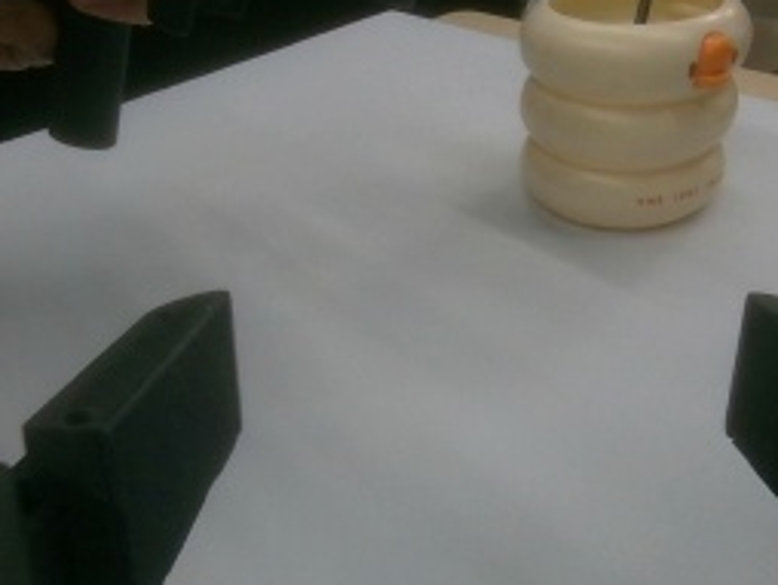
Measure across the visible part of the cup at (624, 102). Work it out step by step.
True span ≈ 9.7 cm
Endpoints: (522, 102), (736, 102)
Span in pixels = 736 - 522 = 214 px
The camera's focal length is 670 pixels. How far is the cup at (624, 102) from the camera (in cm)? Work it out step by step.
Distance from the camera = focal length * true span / span in pixels = 670 * 9.7 / 214 = 30.4 cm
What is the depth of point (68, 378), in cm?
28.2
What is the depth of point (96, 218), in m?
0.38
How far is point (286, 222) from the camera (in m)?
0.36
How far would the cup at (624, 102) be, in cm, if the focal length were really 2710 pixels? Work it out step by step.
Distance from the camera = focal length * true span / span in pixels = 2710 * 9.7 / 214 = 122.8 cm
